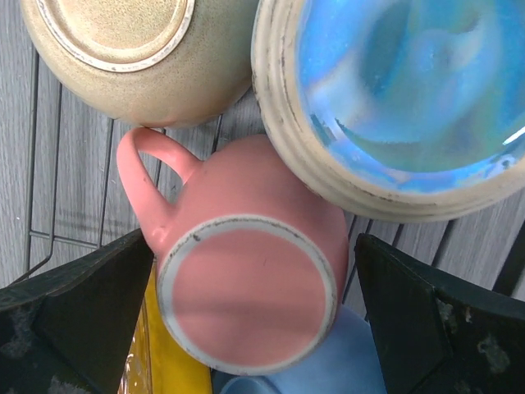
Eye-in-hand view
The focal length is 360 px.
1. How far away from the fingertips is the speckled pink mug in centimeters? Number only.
4.4
